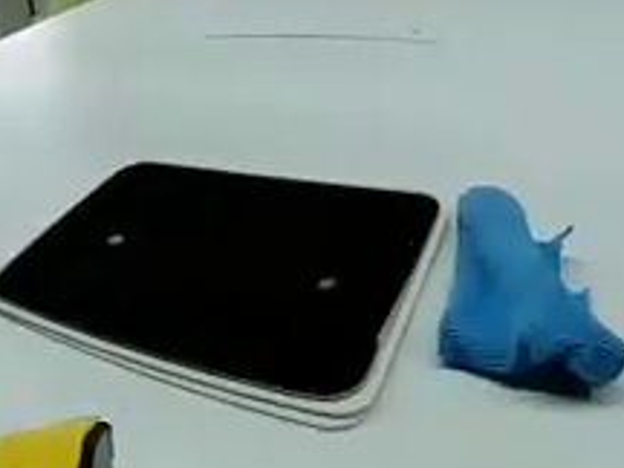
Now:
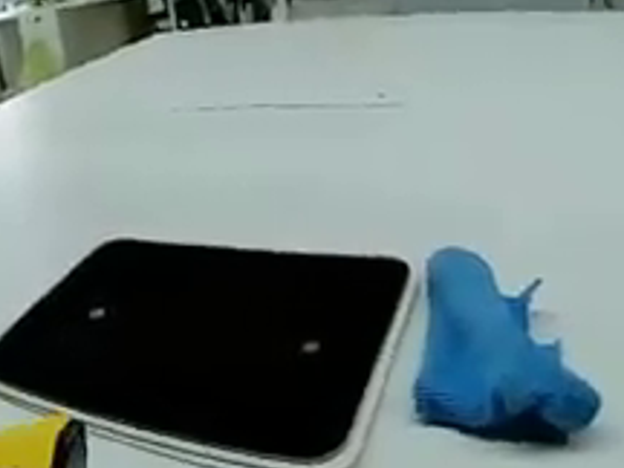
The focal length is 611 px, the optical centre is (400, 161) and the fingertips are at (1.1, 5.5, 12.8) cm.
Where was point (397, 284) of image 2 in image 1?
[426, 220]
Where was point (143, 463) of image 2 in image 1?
[156, 394]
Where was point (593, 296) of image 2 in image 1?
out of view
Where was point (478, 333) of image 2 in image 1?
[507, 276]
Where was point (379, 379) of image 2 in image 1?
[403, 317]
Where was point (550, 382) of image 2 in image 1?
[578, 332]
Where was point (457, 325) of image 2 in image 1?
[486, 266]
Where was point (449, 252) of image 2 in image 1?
[482, 191]
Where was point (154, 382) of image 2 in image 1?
[171, 311]
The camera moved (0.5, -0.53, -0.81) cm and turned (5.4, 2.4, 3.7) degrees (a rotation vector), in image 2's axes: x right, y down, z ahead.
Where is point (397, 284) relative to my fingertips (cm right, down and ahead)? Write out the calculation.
Same point in image 1: (426, 220)
Lens distortion: small
Corrected for the turn = (426, 220) rotated by (-5.4, -2.4, -3.7) degrees = (406, 278)
Shift in x = 406 - 397 = 9 px, too small to triangulate
Estimated depth ≈ 32.6 cm
Right of the camera = (x - centre x) * depth / focal length = (397 - 400) * 32.6 / 611 = -0.2 cm
Down from the camera = (y - centre y) * depth / focal length = (284 - 161) * 32.6 / 611 = 6.6 cm
From the fingertips = (right, down, depth) - fingertips = (-0.2, 6.6, 32.6) - (1.1, 5.5, 12.8) = (-1.3, 1.1, 19.8) cm
Is that point where the fingertips would close? no
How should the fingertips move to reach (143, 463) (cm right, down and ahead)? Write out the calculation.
Same point in image 1: (156, 394)
Lens distortion: too large to triangulate
Estimated depth ≈ 22.0 cm
Right of the camera ≈ -11.0 cm
Down from the camera ≈ 12.9 cm
From the fingertips = (right, down, depth) - fingertips = (-11.0, 12.9, 22.0) - (1.1, 5.5, 12.8) = (-12.1, 7.4, 9.2) cm
Is that point where the fingertips would close? no
